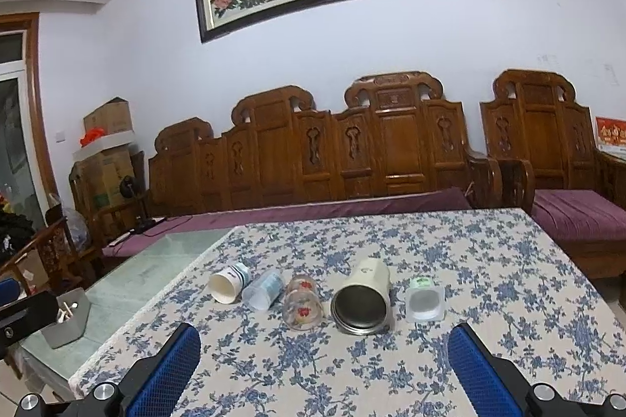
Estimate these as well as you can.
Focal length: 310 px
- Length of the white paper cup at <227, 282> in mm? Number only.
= 98
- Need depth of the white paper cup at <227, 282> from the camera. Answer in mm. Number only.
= 603
